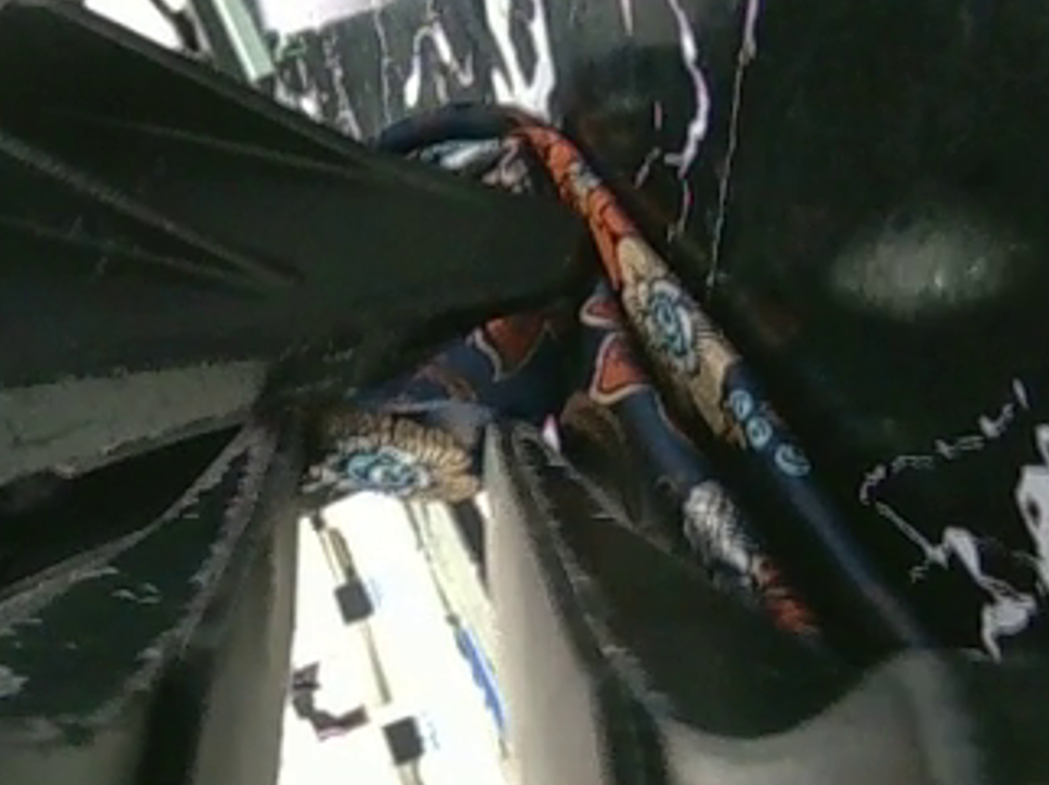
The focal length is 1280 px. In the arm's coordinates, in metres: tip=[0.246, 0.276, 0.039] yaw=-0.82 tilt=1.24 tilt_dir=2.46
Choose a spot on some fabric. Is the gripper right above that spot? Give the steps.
Fabric: at (623, 369)
Spot straight below the gripper: (391, 437)
Gap right in the image ≈ 0.005 m
Gap up in the image ≈ 0.010 m
Image right, in the arm's axes = (cos(yaw), sin(yaw)) = (cos(-0.82), sin(-0.82)) = (0.682, -0.731)
Image up, in the arm's axes = (-sin(yaw), cos(yaw)) = (0.731, 0.682)
Move = gap right × image right + gap up × image up = 0.005 × (0.682, -0.731) + 0.010 × (0.731, 0.682) = (0.011, 0.003) m
Goal = tip + move = (0.246, 0.276) + (0.011, 0.003) = (0.257, 0.279) m
Distance to move = √(0.011² + 0.003²) = 0.011 m
Lined up (within 0.02 m)? 0.011 < 0.02, so yes
